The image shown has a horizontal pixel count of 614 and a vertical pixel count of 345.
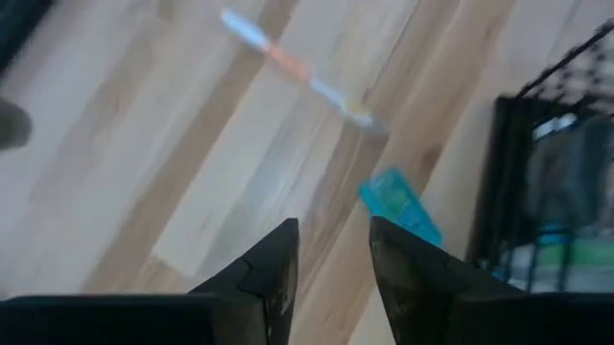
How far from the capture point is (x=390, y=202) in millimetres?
235

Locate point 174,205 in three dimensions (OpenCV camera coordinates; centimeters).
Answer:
(-11.6, 2.6, 26.6)

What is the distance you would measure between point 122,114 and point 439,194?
11.43 inches

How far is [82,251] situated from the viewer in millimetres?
264

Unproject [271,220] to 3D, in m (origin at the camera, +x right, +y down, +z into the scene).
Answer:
(-0.031, 0.038, 0.258)

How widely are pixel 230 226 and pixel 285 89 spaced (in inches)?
5.07

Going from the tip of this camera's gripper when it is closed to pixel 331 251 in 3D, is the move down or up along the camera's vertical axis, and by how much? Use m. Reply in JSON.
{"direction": "down", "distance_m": 0.042}

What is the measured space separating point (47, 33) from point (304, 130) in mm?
281

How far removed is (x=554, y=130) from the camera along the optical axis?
176 millimetres

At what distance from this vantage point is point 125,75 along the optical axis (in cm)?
29.3

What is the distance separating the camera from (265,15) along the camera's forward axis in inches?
11.57

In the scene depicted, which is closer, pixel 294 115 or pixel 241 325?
pixel 241 325

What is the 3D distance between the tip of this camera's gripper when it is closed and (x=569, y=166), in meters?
0.137

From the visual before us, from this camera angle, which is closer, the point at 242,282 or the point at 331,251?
the point at 242,282

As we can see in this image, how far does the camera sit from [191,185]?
0.268 metres

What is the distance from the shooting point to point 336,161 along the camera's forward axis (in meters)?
0.263

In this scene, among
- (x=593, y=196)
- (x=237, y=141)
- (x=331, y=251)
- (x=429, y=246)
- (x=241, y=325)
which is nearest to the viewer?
(x=241, y=325)

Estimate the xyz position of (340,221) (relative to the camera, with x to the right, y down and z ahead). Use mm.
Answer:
(25, 38, 253)

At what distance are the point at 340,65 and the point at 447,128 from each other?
0.108 metres

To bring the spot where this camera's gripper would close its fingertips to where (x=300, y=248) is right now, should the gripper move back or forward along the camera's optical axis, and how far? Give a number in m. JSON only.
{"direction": "forward", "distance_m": 0.142}

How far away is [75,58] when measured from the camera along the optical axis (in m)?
0.300

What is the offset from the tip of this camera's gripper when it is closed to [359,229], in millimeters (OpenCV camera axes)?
(30, 25, 141)

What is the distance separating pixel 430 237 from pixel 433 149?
0.075 m

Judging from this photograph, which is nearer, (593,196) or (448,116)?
(593,196)

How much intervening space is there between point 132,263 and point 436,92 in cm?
29.6

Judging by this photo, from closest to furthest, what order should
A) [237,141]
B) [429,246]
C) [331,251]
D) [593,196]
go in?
[429,246] < [593,196] < [331,251] < [237,141]

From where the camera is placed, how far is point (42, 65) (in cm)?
30.1
